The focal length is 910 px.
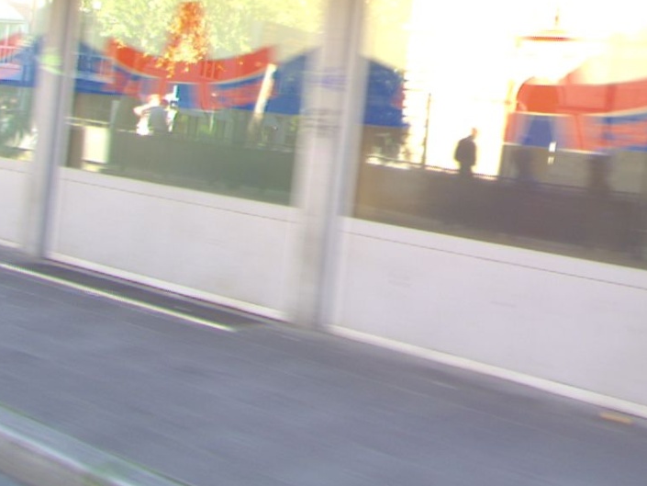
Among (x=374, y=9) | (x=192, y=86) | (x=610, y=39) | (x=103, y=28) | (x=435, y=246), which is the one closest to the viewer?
(x=610, y=39)

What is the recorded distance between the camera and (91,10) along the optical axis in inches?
338

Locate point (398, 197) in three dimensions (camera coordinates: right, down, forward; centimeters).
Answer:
(59, -34, 702)

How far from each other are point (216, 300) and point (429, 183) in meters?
1.87

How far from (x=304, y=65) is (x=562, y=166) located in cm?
227

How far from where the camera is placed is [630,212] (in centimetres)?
502

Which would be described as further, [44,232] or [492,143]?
[44,232]

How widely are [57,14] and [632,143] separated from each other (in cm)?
564

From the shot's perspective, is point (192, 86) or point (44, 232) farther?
point (44, 232)

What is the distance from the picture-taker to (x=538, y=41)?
5420mm

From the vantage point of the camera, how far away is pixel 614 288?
16.7ft

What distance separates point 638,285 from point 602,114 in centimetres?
100

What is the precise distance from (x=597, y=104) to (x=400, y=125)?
1.51 metres

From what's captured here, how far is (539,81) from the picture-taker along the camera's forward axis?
5.48m

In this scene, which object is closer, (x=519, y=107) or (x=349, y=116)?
(x=519, y=107)

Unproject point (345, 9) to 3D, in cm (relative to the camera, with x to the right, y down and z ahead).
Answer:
(16, -157, 637)

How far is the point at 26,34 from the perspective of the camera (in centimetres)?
917

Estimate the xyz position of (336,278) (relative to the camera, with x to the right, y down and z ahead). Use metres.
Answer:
(0.11, 0.24, 6.50)

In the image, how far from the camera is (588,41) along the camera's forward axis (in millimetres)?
5187

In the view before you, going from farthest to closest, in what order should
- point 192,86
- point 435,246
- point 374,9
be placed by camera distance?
point 192,86
point 374,9
point 435,246

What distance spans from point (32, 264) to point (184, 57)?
2.35m

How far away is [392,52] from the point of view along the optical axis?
6213 millimetres

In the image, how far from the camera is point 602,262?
5.44 metres
